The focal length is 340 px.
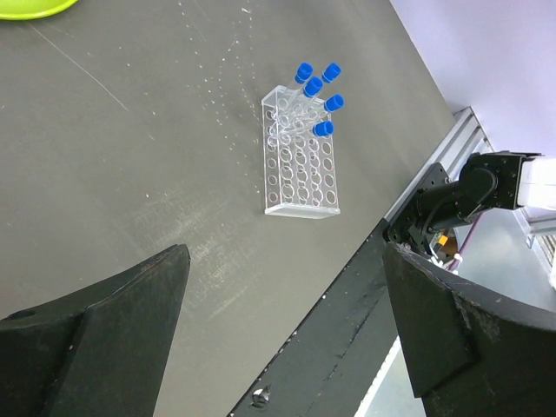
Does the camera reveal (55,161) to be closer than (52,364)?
No

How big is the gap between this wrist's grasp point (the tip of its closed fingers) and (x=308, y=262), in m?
0.229

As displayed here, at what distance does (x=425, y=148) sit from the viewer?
558 millimetres

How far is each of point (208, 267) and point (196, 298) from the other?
0.029 meters

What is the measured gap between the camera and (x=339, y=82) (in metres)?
0.467

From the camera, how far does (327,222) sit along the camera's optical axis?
401 mm

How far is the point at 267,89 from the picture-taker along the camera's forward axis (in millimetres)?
391

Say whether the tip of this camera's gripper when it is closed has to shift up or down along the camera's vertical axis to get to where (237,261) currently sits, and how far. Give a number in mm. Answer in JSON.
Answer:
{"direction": "down", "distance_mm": 32}

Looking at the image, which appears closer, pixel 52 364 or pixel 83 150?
pixel 52 364

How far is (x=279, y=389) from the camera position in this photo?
1.051 feet

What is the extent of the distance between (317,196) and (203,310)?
0.159 m

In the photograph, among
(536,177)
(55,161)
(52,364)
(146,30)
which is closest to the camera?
(52,364)

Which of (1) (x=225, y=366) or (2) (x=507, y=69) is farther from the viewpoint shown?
(2) (x=507, y=69)

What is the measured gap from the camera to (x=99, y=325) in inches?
3.16

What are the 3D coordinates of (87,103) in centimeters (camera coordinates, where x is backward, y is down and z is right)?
(-27.8, -8.7, -16.2)

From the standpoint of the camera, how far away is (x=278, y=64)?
0.410 meters

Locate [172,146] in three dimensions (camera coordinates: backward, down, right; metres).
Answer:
(-0.313, -0.058, -0.102)

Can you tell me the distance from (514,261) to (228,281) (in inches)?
23.78

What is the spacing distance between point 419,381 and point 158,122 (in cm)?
28.9

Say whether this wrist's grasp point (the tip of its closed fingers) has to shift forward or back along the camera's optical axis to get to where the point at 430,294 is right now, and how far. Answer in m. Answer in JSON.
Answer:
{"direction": "back", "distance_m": 0.050}

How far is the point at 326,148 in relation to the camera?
38.1cm

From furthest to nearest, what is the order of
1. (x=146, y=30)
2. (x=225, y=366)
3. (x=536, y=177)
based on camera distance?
(x=536, y=177), (x=146, y=30), (x=225, y=366)

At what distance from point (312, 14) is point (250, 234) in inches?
12.91

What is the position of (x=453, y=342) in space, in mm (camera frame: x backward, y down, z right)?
(-86, 34, 44)

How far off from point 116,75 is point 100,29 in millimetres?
44

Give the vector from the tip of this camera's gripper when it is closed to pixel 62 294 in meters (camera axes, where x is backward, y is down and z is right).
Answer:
(-0.093, 0.042, -0.160)

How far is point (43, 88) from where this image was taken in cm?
26.3
